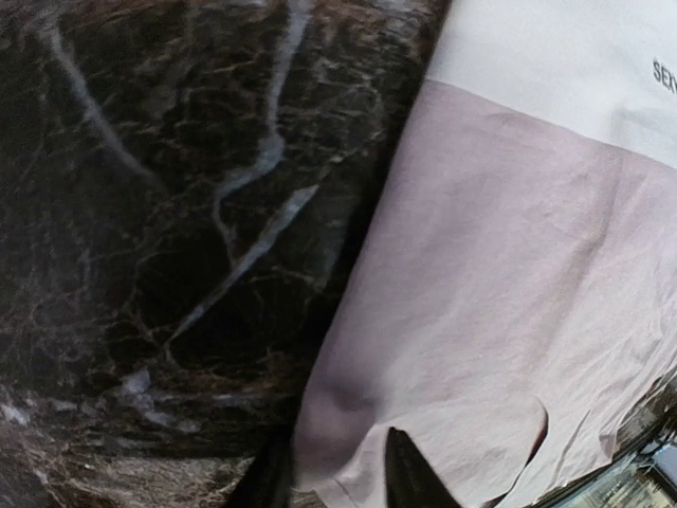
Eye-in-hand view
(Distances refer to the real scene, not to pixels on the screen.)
| line length the spot at pixel x=609, y=305 to the spot at pixel x=400, y=89 | 12.0cm |
| estimated depth of the spot at pixel x=88, y=306 | 6.3cm |
| the spot at pixel x=321, y=235 distance to camera | 7.1cm |
| estimated depth of the spot at pixel x=584, y=42 | 6.7cm |
| the spot at pixel x=225, y=246 z-depth | 6.6cm |
| the spot at pixel x=400, y=89/the spot at pixel x=609, y=305 farther from lens | The spot at pixel x=609, y=305 |
| straight-line distance the spot at pixel x=225, y=246 to the spot at pixel x=584, y=42 | 10.1cm |
